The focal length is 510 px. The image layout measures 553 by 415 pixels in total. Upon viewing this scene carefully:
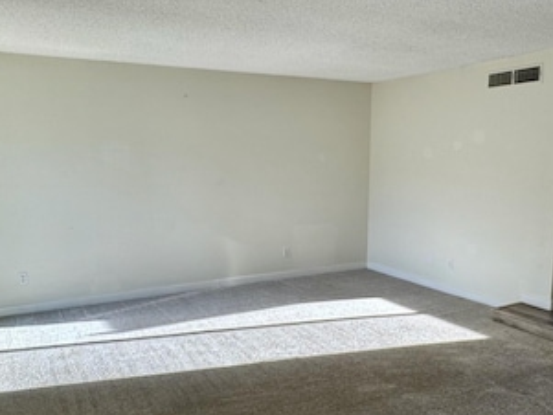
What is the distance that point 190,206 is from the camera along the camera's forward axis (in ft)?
18.5

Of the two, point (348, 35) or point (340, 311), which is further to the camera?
point (340, 311)

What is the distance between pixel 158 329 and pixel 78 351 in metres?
0.68

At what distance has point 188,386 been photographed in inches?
131

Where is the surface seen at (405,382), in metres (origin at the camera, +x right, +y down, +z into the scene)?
(0.85, 1.15, 3.23)

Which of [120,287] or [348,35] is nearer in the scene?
[348,35]

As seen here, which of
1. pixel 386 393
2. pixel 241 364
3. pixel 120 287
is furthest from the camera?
pixel 120 287

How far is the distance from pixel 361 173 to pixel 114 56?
3.22 metres

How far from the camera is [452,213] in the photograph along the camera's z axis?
212 inches

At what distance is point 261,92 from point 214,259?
1.96 m

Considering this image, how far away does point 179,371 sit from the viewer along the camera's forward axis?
140 inches

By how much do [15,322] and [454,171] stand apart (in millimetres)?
4467

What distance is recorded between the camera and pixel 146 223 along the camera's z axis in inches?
215

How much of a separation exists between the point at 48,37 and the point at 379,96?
379 cm

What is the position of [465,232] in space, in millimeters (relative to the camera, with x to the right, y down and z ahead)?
(2004, 266, 5220)

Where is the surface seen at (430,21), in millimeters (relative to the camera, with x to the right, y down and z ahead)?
(1050, -1244, 3419)

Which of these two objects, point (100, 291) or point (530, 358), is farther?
point (100, 291)

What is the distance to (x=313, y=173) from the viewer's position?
20.6 feet

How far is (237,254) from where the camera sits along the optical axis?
5.95 meters

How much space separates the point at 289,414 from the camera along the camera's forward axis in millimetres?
2899

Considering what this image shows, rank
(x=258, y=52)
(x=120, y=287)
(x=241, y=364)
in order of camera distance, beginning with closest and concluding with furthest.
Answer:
(x=241, y=364), (x=258, y=52), (x=120, y=287)

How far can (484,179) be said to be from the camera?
4980 mm

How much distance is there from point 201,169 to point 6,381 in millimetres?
2818
